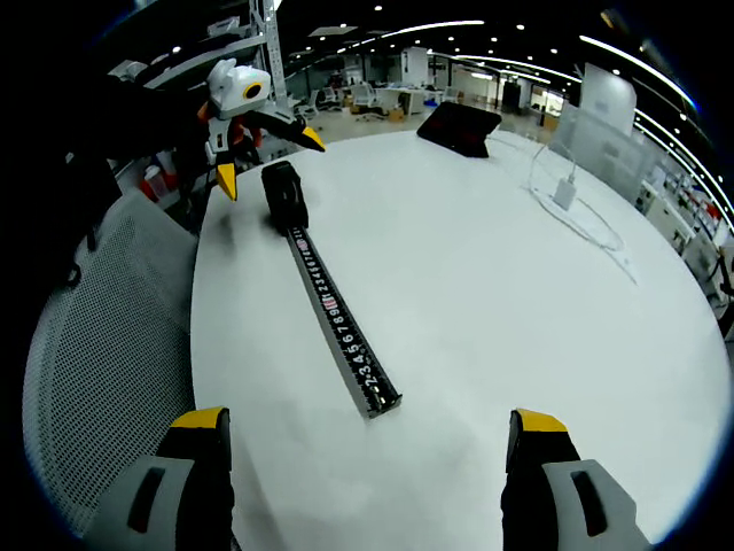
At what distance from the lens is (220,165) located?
0.730 ft

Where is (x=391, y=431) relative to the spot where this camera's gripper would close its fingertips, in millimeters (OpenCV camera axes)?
(12, 40, 30)

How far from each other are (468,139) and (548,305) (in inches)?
18.18

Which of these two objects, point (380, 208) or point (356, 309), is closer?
point (356, 309)

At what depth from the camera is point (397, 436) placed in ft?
0.50

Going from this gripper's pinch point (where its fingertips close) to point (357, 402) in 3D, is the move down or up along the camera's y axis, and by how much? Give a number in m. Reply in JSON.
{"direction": "down", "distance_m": 0.023}

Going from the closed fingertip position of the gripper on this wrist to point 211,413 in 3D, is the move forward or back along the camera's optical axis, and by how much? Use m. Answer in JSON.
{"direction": "back", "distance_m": 0.037}

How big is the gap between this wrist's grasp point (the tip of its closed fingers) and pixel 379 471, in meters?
0.07

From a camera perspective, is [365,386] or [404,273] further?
[404,273]

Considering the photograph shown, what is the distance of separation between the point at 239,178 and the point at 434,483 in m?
0.65

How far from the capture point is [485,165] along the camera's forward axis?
0.44 metres

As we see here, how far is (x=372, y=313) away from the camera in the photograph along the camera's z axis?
221 mm

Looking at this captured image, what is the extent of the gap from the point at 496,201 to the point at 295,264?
32.6cm

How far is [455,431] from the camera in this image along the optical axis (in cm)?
15.2

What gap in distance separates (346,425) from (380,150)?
1.775ft

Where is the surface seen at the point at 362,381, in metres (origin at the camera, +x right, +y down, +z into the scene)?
(-0.005, 0.065, 0.167)

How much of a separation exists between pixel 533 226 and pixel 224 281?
1.443 feet

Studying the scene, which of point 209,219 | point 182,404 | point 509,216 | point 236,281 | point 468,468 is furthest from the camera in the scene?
point 209,219

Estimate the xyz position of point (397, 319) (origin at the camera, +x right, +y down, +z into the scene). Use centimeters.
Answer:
(2.5, 2.6, 21.6)

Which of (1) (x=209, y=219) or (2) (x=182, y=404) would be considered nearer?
(2) (x=182, y=404)

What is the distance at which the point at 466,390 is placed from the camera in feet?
0.56

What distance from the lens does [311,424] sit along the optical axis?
0.16m

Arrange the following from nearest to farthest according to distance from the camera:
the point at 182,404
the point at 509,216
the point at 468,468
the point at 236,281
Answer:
1. the point at 468,468
2. the point at 182,404
3. the point at 236,281
4. the point at 509,216

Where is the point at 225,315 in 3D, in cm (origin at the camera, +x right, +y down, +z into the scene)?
(-15.5, 2.6, 22.7)

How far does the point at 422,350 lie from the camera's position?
0.642 feet

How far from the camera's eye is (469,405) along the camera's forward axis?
16.3cm

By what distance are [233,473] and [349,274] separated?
220 mm
